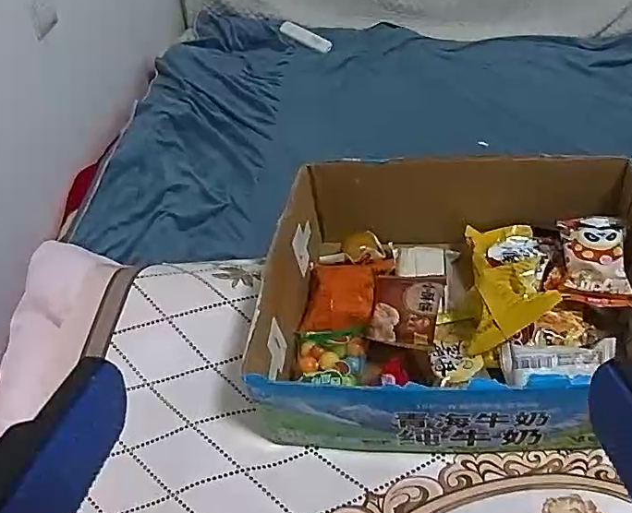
> Estimate depth: the quilted blanket at pixel (203, 491). Answer in a sentence.
Looking through the camera, the quilted blanket at pixel (203, 491) is about 0.417 metres away.
> Quick check: how far is the spot at pixel (310, 284) from the quilted blanket at pixel (203, 491)? Answer in a sentence.
The distance of the spot at pixel (310, 284) from the quilted blanket at pixel (203, 491) is about 0.220 metres.
> Relative to the camera, is the spot at pixel (310, 284) nearer than the spot at pixel (624, 121)?
yes
> please estimate depth for the spot at pixel (409, 240)
Answer in a sentence.
From where the picture was taken, the spot at pixel (409, 240) is about 0.585 metres away.
> Find the depth of the spot at pixel (17, 147). Answer in a sentence.
The camera is separated from the spot at pixel (17, 147) by 0.922 metres.
> Give the 3D distance separating the spot at pixel (150, 388) and the spot at pixel (409, 240). Answer in a sentence.
Between the spot at pixel (150, 388) and the spot at pixel (409, 240), the distance is 0.298 metres.
